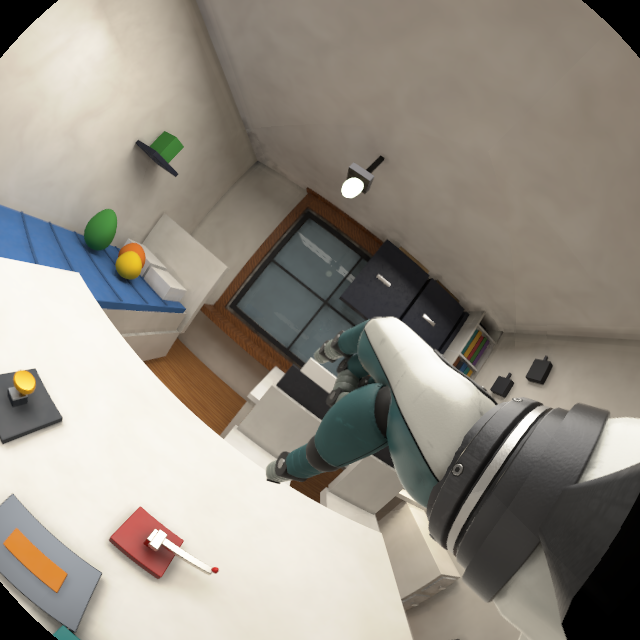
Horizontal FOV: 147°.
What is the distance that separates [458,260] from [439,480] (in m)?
2.46

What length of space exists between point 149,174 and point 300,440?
2.71 meters

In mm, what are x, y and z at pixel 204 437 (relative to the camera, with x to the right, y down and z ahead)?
(-339, 345, 621)

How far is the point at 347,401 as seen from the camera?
101mm

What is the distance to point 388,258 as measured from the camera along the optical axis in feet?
8.82

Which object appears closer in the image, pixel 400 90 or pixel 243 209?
pixel 400 90

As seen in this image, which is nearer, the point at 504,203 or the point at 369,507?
the point at 504,203

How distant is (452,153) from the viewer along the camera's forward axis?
1.10m

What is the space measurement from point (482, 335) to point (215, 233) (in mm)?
3672

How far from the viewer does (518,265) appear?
1437 millimetres

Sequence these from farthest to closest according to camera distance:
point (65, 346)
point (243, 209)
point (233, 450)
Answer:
1. point (243, 209)
2. point (233, 450)
3. point (65, 346)

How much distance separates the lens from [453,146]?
41.39 inches

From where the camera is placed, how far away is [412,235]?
2.32 m

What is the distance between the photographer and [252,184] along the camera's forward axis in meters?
3.09

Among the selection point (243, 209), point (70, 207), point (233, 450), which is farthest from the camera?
point (243, 209)

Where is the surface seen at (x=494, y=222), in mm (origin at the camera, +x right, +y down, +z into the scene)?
(1191, -666, 1320)

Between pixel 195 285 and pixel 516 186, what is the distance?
2755mm

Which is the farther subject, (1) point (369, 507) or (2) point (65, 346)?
(1) point (369, 507)

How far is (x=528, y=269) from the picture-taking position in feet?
4.50

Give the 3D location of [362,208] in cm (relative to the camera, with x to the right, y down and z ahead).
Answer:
(47.2, -123.9, 255.5)

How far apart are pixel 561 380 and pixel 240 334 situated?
3.29 m

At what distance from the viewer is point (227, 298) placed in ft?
9.90

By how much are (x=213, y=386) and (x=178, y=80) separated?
3265mm
